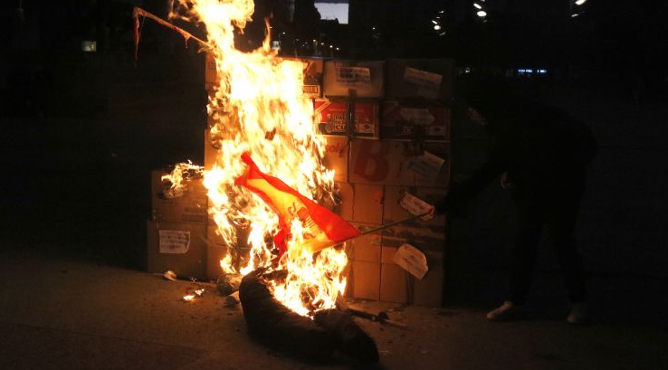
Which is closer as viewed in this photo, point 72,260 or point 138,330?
point 138,330

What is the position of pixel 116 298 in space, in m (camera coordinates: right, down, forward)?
(-1.69, 0.88, 5.75)

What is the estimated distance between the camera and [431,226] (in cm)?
560

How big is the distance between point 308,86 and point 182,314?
1.93 metres

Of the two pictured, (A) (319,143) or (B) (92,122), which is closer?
(A) (319,143)

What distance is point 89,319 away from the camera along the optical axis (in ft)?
17.3

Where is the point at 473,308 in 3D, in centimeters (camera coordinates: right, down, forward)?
(108, 96, 574)

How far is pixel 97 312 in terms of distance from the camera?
5.43 metres

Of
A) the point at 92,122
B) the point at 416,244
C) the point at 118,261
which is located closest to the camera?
the point at 416,244

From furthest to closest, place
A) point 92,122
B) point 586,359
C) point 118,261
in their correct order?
point 92,122 > point 118,261 > point 586,359

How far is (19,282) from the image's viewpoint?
6102 millimetres

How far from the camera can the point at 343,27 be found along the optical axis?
3058 inches

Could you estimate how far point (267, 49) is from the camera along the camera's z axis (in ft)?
18.9

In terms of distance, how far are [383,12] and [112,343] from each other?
65957 millimetres

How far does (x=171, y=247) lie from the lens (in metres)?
6.28

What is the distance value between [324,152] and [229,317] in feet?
4.69

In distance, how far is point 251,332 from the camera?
5.04 m

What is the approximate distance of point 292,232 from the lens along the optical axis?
5.50 m

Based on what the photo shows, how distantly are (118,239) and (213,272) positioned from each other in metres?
1.99

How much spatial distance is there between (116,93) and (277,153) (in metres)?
19.9

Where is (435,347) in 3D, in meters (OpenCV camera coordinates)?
(0.67, 1.08, 4.92)

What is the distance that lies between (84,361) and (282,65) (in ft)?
8.29

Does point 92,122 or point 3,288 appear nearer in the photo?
point 3,288
